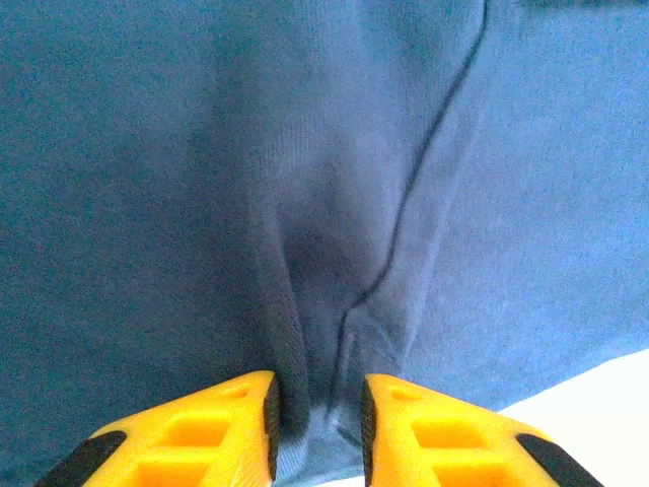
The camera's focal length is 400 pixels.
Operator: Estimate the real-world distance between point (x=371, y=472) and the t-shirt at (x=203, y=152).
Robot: 78 millimeters
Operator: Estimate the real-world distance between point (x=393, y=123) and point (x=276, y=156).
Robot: 30 millimeters
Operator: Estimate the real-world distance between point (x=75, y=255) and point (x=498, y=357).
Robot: 119 millimeters
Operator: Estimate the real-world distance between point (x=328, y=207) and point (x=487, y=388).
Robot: 81 millimeters
